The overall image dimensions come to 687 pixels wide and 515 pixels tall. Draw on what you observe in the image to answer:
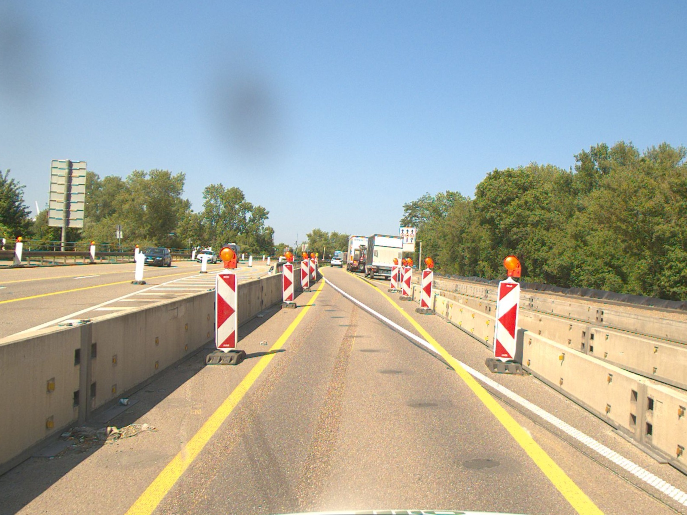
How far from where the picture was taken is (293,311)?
18.2 meters

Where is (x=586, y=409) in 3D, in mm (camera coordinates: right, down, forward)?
(2528, 1506, 7114)

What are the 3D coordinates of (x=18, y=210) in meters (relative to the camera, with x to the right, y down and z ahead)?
(-24.49, -3.41, 53.46)

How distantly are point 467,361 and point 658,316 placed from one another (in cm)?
931

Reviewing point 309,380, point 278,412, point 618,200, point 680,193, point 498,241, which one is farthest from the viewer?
point 498,241

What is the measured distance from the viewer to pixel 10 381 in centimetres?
478

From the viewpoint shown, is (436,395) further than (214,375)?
No

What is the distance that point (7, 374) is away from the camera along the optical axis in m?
4.78

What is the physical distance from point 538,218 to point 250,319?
171ft

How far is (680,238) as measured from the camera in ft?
114

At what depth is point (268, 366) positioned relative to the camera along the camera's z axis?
9.47 m

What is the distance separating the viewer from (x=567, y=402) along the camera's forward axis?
746cm

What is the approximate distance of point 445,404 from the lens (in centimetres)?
704

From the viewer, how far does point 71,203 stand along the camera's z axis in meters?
57.2

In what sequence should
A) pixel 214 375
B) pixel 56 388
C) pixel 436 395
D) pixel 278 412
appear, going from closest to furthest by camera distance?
1. pixel 56 388
2. pixel 278 412
3. pixel 436 395
4. pixel 214 375

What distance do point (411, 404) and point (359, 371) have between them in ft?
6.29

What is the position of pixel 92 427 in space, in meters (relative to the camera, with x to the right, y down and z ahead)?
(-2.17, 1.40, 6.10)

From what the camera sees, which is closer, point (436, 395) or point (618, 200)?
point (436, 395)

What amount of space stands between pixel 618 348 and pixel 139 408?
24.7 feet

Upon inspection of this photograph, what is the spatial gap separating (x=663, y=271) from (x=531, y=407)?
3341 cm

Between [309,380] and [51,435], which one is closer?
[51,435]

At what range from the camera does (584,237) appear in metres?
47.9

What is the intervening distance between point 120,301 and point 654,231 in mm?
26724
